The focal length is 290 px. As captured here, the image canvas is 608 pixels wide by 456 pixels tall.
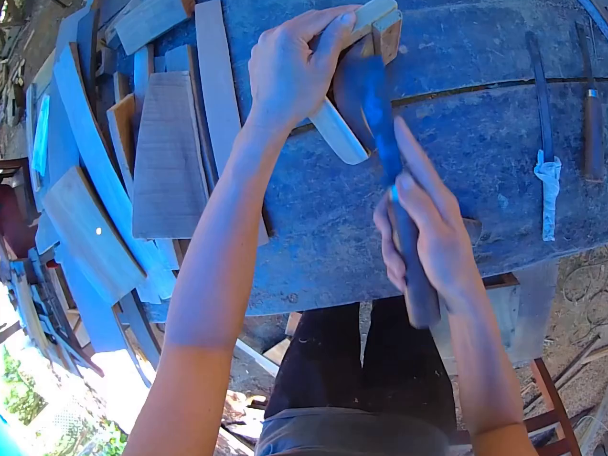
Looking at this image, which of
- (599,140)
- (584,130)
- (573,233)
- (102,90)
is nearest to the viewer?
(599,140)

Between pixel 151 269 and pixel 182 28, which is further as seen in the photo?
pixel 151 269

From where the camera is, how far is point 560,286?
2.972 ft

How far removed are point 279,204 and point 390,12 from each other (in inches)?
11.59

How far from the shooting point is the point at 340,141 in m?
0.244

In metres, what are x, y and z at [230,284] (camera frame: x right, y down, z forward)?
(-0.062, 0.047, 0.239)

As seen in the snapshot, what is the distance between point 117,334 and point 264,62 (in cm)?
57.0

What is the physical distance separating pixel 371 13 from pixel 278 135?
0.453ft

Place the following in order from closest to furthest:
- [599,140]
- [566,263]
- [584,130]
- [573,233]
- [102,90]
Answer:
[599,140]
[584,130]
[573,233]
[102,90]
[566,263]

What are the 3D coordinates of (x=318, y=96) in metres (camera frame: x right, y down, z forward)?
(0.010, -0.107, 0.223)

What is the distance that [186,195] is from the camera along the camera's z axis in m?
0.374

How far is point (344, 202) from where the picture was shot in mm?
401

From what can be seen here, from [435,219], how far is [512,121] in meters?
0.238

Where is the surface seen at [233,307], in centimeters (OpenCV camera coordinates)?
(-6.3, 6.9, 24.7)

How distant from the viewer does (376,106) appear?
240 mm

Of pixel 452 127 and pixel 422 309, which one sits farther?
pixel 452 127

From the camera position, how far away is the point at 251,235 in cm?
24.8

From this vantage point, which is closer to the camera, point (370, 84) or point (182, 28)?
point (370, 84)

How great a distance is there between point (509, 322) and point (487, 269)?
32.4 centimetres

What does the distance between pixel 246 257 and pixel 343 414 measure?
298 mm

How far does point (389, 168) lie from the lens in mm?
245

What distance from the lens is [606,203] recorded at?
27.5 cm

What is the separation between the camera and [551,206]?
0.305 metres
